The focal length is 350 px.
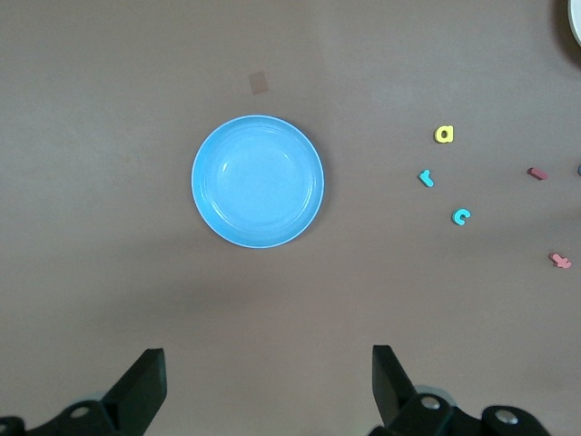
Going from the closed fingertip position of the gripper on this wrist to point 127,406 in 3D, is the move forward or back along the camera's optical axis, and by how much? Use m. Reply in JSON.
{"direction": "back", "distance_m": 0.048}

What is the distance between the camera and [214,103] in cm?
52.6

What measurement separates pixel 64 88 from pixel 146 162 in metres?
0.160

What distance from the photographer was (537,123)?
525 mm

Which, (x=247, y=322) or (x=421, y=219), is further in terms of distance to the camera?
(x=247, y=322)

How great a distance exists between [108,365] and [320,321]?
0.380 metres

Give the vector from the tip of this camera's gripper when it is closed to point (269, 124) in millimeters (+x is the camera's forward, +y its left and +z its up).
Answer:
(354, 25, 205)

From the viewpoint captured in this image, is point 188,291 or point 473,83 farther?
point 188,291

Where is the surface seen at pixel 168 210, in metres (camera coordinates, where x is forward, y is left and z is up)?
(0.558, 0.199, 0.019)

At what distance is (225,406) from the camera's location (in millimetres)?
624

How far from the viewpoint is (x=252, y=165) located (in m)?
0.538

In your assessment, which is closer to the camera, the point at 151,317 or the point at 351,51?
the point at 351,51

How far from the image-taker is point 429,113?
52.5cm

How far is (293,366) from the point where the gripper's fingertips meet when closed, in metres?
0.482

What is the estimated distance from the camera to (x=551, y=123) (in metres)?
0.525

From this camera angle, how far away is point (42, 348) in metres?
0.608

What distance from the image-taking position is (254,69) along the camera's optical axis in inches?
20.34

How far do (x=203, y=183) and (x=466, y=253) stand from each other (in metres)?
0.430

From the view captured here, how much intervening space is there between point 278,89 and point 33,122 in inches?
14.98

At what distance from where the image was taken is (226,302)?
587 millimetres

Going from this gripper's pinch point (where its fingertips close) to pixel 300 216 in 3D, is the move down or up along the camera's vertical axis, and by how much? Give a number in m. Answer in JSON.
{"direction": "up", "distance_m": 0.070}

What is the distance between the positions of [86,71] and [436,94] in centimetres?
52.2

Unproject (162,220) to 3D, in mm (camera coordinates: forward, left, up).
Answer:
(562, 210, 3)

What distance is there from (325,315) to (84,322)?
41.2 centimetres

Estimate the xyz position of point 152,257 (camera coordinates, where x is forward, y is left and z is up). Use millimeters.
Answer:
(574, 230, -58)
